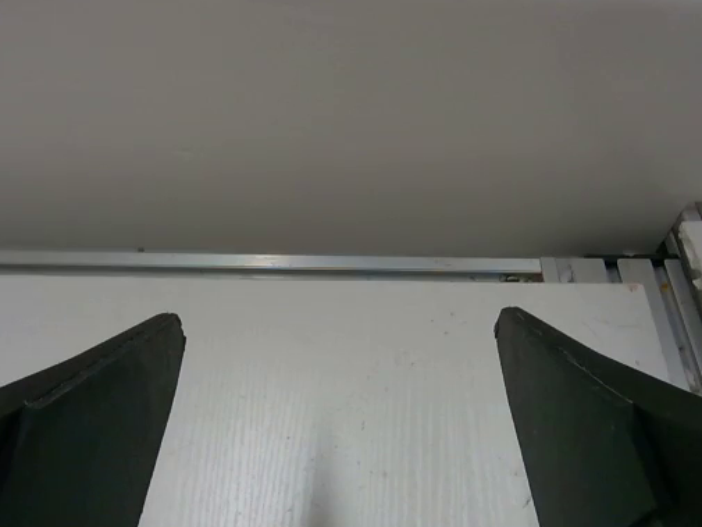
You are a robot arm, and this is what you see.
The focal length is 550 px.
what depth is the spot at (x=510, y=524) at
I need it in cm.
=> The camera is 24.2 cm from the spot at (x=510, y=524).
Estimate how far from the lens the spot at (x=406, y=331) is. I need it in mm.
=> About 292 mm.
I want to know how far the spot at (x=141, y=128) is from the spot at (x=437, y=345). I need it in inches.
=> About 8.0 in apart.
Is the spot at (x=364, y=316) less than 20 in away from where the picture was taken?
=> Yes
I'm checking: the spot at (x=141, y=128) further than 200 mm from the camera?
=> Yes
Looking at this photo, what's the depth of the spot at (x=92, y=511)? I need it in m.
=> The depth is 0.101 m.
